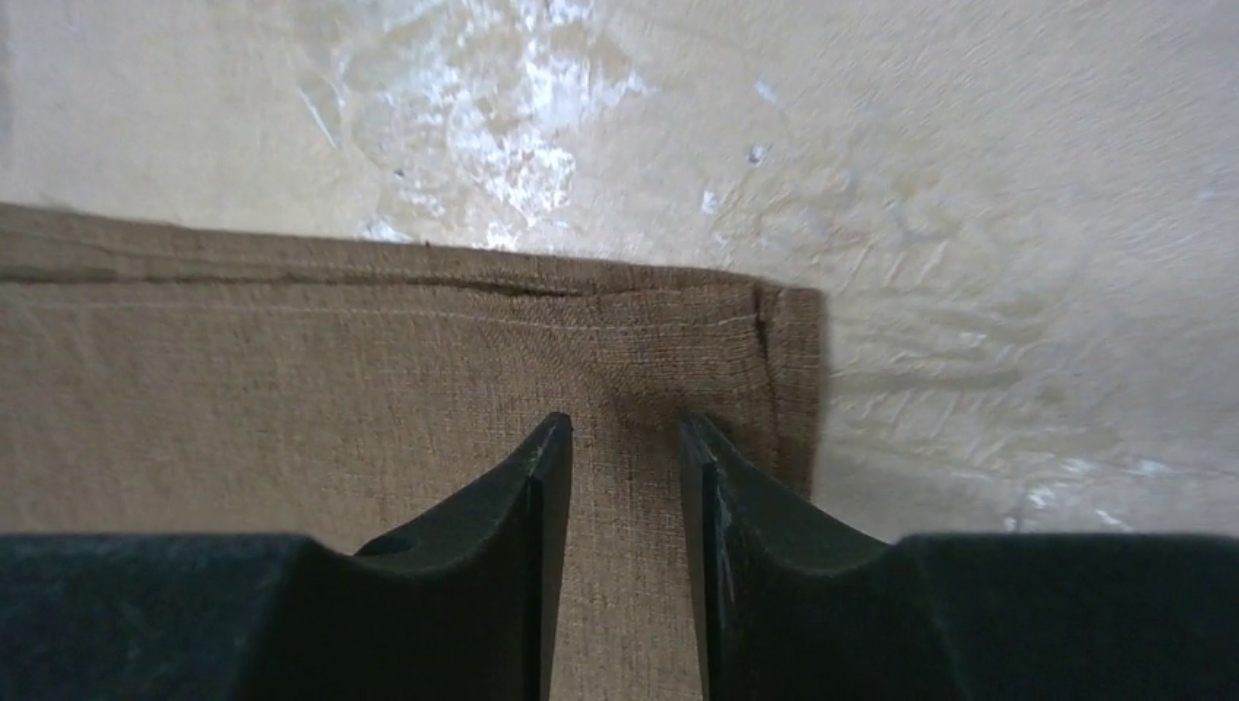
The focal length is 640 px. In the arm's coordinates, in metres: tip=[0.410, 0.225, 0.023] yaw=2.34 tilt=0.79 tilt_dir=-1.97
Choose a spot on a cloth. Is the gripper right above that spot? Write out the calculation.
Cloth: pixel (265, 383)
Spot straight below the gripper: (641, 414)
Error right in the picture: about -0.129 m
Error up in the picture: about -0.002 m
Picture right, in the arm's axes = (cos(yaw), sin(yaw)) = (cos(2.34), sin(2.34)) = (-0.696, 0.718)
Picture up, in the arm's axes = (-sin(yaw), cos(yaw)) = (-0.718, -0.696)
Move = error right * picture right + error up * picture up = -0.129 * (-0.696, 0.718) + (-0.002) * (-0.718, -0.696) = (0.091, -0.091) m
Target = tip + move = (0.410, 0.225) + (0.091, -0.091) = (0.501, 0.134) m
Distance to move = sqrt(0.091^2 + (-0.091)^2) = 0.129 m
Lined up (within 0.02 m)? 0.129 >= 0.02, so no
